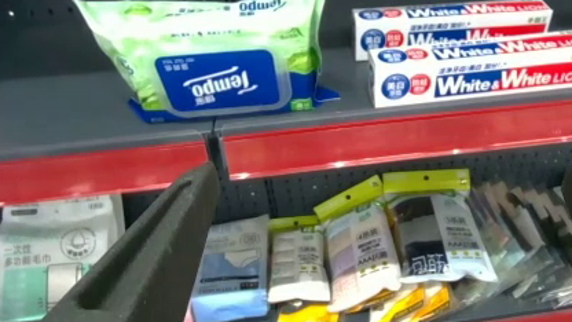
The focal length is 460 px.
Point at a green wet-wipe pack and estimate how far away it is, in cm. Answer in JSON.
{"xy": [215, 58], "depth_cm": 36.6}
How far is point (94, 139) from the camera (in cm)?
40.1
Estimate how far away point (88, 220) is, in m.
0.717
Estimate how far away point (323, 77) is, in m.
0.467
